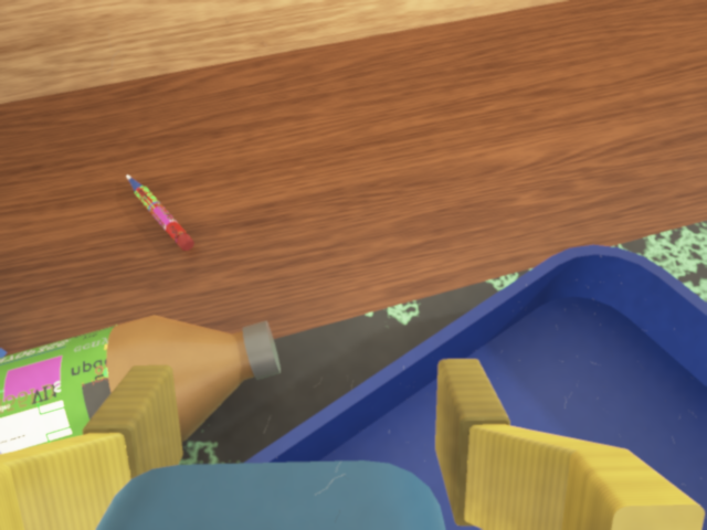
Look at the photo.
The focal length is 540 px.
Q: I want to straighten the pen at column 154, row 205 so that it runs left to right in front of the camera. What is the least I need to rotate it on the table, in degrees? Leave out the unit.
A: 49
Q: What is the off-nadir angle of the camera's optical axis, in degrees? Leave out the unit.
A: 34
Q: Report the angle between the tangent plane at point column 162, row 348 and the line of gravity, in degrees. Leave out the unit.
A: 60
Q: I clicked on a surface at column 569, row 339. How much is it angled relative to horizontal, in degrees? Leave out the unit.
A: 0
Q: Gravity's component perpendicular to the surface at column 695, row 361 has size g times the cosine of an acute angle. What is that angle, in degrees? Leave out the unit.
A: 90
